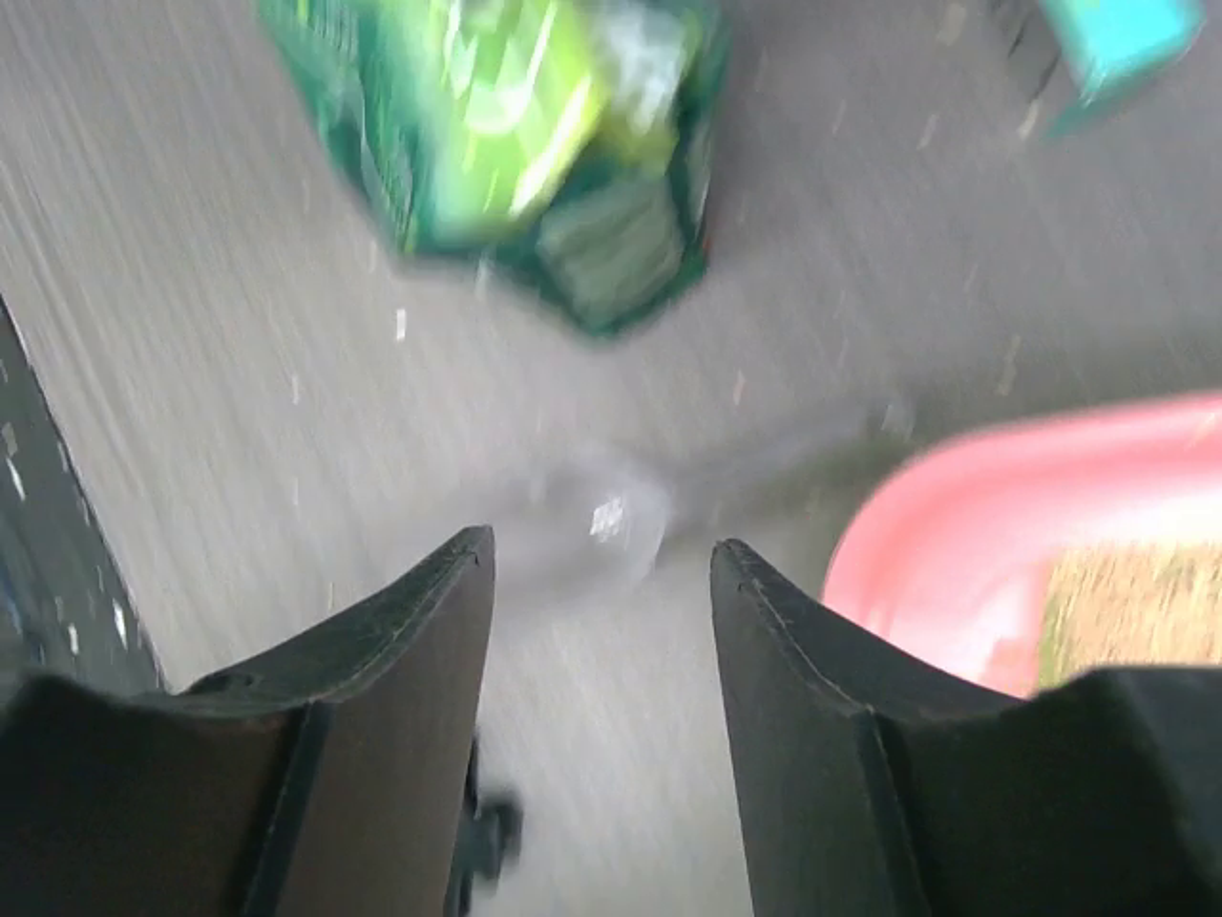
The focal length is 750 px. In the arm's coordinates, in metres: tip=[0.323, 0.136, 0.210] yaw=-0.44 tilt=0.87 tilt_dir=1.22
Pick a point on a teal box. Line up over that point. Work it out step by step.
Teal box: pixel (1079, 56)
Where the gripper would land: (648, 492)
Error right in the picture ≈ 0.162 m
Error up in the picture ≈ 0.168 m
Picture right, in the arm's axes = (cos(yaw), sin(yaw)) = (cos(-0.44), sin(-0.44)) = (0.905, -0.426)
Picture up, in the arm's axes = (-sin(yaw), cos(yaw)) = (0.426, 0.905)
Move = error right × picture right + error up × picture up = 0.162 × (0.905, -0.426) + 0.168 × (0.426, 0.905) = (0.218, 0.083) m
Target = tip + move = (0.323, 0.136) + (0.218, 0.083) = (0.541, 0.219) m
Distance to move = √(0.218² + 0.083²) = 0.233 m
Already lined up (within 0.02 m)? 0.233 ≥ 0.02, so no
